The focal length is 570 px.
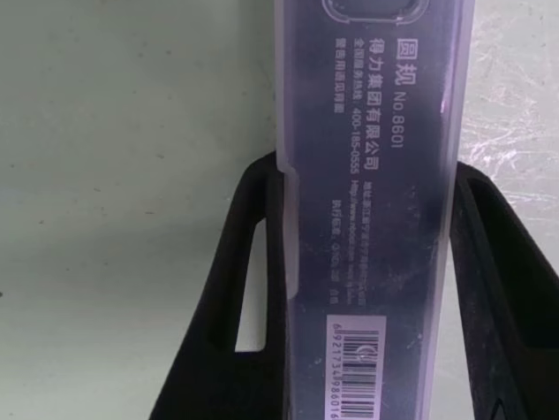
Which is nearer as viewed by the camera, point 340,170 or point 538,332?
point 538,332

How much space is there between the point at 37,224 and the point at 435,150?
9.2 cm

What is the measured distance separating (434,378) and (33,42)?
125 mm

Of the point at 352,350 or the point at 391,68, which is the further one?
the point at 352,350

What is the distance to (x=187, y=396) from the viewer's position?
0.299ft

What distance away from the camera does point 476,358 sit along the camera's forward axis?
113mm

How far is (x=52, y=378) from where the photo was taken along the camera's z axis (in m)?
0.147

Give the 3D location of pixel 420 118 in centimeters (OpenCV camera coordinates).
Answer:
(3.3, -2.1, 12.9)

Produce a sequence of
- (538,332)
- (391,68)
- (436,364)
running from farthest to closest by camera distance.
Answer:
(436,364) → (391,68) → (538,332)

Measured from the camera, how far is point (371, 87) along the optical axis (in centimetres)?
12.7

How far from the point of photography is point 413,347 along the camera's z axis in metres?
0.154

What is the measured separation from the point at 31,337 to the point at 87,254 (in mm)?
27

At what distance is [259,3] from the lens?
0.113 meters

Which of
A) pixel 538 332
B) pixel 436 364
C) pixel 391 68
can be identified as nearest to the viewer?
pixel 538 332

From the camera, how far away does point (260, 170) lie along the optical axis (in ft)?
0.466

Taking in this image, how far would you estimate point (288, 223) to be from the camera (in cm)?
14.2

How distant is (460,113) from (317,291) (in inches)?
2.25

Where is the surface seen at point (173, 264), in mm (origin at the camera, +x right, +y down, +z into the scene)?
(-24, 13, 135)

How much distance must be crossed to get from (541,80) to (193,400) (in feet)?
0.316

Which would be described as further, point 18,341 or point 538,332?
point 18,341

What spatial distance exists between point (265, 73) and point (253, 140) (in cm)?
1.4

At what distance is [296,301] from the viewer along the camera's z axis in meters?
0.150

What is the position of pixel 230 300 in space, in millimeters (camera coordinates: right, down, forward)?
(-9, 17, 109)
